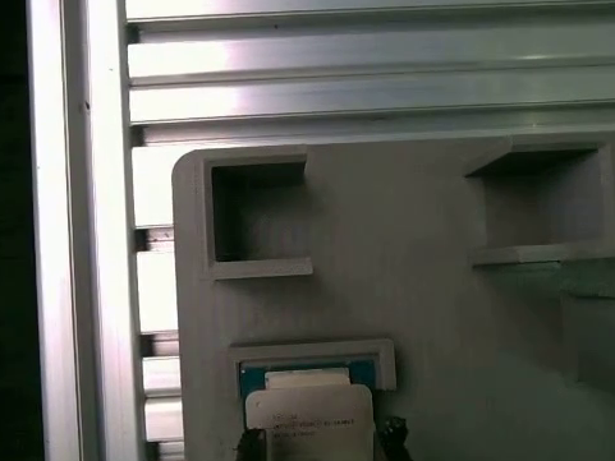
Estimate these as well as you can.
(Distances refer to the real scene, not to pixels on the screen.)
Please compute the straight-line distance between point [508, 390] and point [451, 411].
roughly 2.2 cm
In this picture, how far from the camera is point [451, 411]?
roughly 18.4 cm
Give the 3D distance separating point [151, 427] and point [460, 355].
roughly 11.8 cm
